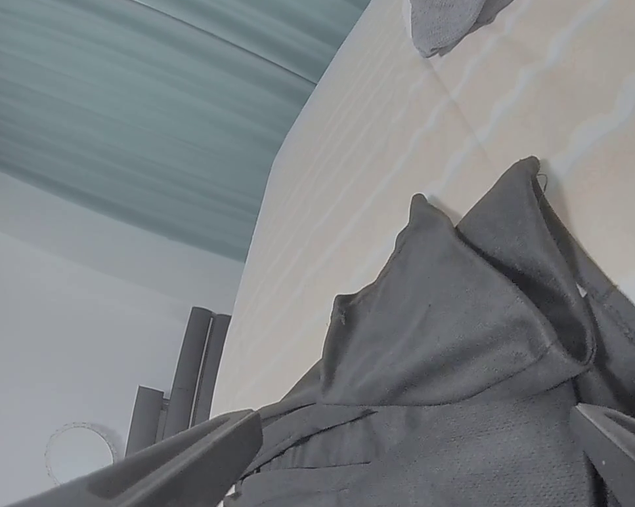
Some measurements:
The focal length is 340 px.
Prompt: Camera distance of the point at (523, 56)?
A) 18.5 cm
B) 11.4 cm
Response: A

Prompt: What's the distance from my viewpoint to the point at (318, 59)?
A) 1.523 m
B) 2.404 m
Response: A

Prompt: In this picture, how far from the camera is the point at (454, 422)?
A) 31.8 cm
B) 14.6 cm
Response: B

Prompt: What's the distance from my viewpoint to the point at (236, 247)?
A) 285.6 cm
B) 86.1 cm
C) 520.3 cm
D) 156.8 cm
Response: A

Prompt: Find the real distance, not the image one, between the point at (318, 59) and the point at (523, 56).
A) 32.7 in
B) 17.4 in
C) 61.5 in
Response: C

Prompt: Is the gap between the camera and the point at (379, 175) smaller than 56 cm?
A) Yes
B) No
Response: A

